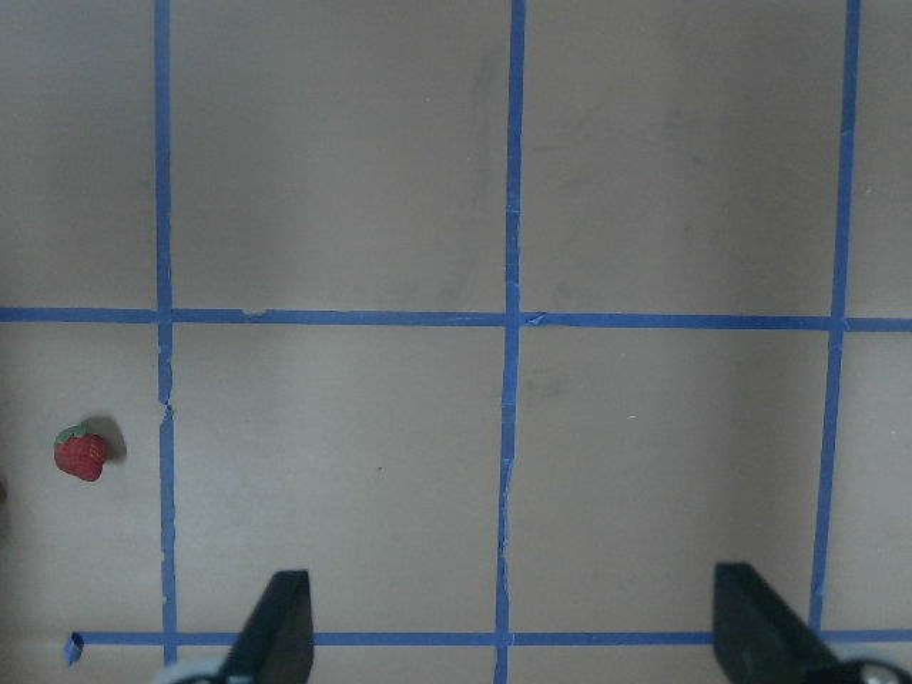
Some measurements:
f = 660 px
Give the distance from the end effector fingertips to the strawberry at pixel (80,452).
0.382 metres

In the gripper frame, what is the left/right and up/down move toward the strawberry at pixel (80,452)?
0.265 metres to the left, 0.043 metres down

